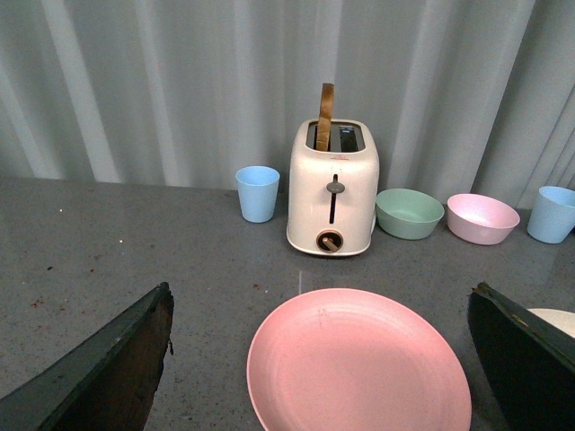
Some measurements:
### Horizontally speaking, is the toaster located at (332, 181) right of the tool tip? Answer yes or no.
yes

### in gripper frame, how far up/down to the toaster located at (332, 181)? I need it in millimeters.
130 millimeters down

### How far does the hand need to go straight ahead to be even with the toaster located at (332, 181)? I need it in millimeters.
374 millimeters

